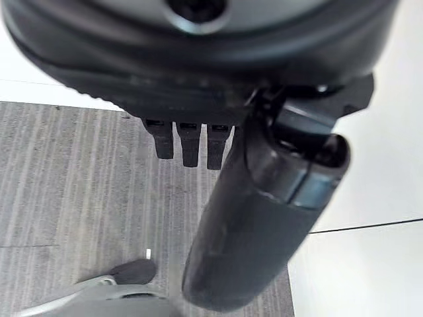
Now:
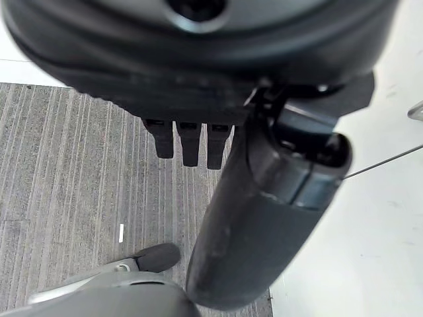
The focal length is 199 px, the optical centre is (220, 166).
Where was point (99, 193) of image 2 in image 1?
[126, 217]
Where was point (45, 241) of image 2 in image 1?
[74, 267]
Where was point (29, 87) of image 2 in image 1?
[58, 108]
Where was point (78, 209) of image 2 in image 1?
[106, 234]
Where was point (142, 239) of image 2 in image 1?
[168, 266]
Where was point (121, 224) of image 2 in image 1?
[148, 250]
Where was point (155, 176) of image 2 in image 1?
[181, 200]
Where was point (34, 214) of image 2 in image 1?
[63, 239]
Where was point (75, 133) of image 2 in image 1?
[102, 156]
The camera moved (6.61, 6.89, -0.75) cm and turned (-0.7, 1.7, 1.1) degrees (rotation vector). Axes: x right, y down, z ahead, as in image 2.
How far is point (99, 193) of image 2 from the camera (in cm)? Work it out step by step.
In image 1: (126, 217)
Lens distortion: small
Without the rotation = (126, 217) rotated by (0.7, -1.7, -1.1) degrees = (120, 217)
Disparity in y = 217 - 193 = 24 px
Pixels from centre = 217 - 166 = 51 px
Depth = (focal length * move down - pixels from centre * move ahead) / disparity = (199 * 6.89 - 51 * (-0.75)) / 24 = (1371.11 - (-38.25)) / 24 = 1409.36 / 24 = 58.7 cm
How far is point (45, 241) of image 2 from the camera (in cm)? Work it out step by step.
In image 1: (74, 267)
Lens distortion: small
Without the rotation = (74, 267) rotated by (0.7, -1.7, -1.1) degrees = (68, 269)
Disparity in y = 269 - 241 = 28 px
Pixels from centre = 269 - 166 = 103 px
Depth = (focal length * move down - pixels from centre * move ahead) / disparity = (199 * 6.89 - 103 * (-0.75)) / 28 = (1371.11 - (-77.25)) / 28 = 1448.36 / 28 = 51.7 cm
